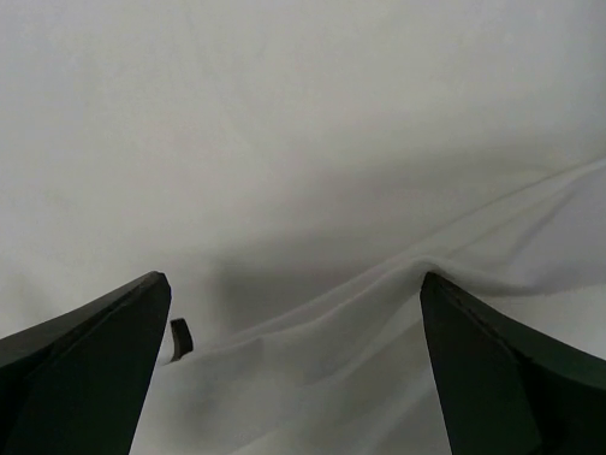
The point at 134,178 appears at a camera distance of 18 centimetres.
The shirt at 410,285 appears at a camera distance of 17 centimetres.
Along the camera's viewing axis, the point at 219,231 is 18 centimetres out.
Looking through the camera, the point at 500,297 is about 17 centimetres away.
